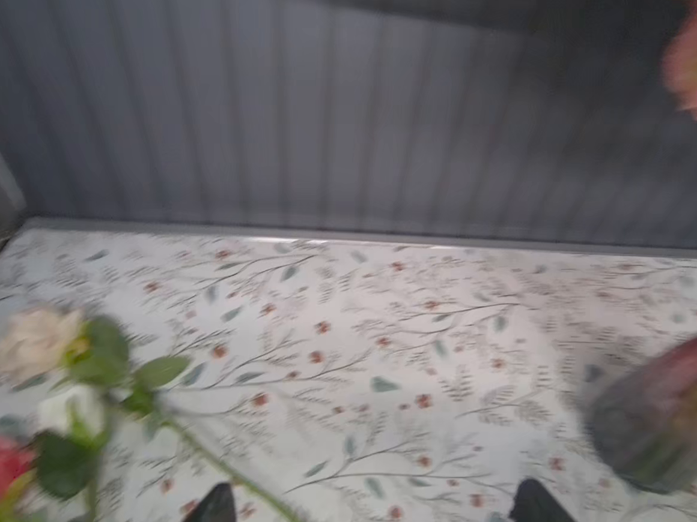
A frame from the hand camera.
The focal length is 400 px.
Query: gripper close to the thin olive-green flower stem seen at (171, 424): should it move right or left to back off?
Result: right
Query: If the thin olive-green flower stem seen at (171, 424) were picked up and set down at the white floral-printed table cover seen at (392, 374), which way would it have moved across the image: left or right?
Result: right
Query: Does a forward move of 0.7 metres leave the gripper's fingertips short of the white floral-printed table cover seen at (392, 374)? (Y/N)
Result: N
